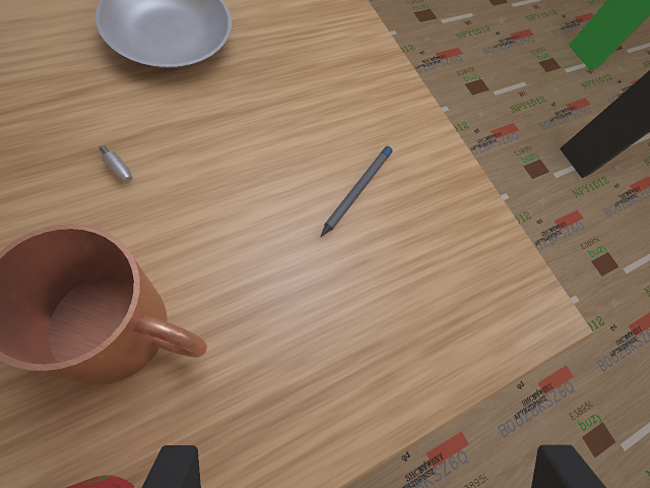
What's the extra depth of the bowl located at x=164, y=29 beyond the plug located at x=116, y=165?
0.071 metres
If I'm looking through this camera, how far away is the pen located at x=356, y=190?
0.358 metres
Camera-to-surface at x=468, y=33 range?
1.743 metres
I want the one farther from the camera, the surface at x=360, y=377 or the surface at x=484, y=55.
the surface at x=484, y=55
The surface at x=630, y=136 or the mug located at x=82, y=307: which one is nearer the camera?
the mug located at x=82, y=307
